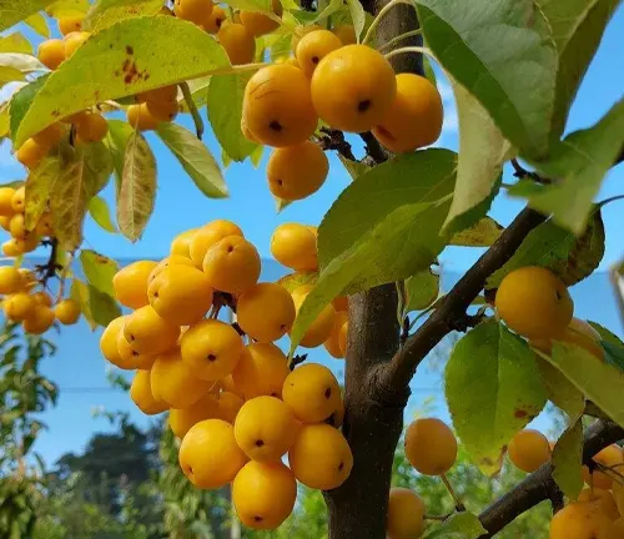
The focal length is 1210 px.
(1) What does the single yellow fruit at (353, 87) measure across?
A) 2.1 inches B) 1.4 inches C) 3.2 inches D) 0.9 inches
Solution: D)
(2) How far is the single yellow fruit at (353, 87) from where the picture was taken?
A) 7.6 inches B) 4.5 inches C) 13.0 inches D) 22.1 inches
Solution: C)
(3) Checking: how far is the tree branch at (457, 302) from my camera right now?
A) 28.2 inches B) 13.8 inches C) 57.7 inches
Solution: B)
